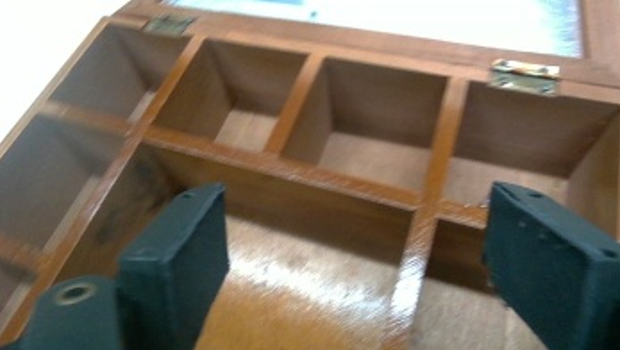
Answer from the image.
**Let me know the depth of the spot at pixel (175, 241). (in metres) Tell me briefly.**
The spot at pixel (175, 241) sits 0.07 metres from the camera.

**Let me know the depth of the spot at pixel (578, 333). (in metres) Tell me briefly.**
The spot at pixel (578, 333) sits 0.07 metres from the camera.

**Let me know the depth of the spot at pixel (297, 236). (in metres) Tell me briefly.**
The spot at pixel (297, 236) sits 0.19 metres from the camera.

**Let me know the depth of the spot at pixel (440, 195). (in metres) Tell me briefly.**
The spot at pixel (440, 195) sits 0.14 metres from the camera.

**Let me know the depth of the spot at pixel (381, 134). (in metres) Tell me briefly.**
The spot at pixel (381, 134) sits 0.21 metres from the camera.

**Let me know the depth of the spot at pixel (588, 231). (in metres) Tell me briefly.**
The spot at pixel (588, 231) sits 0.07 metres from the camera.

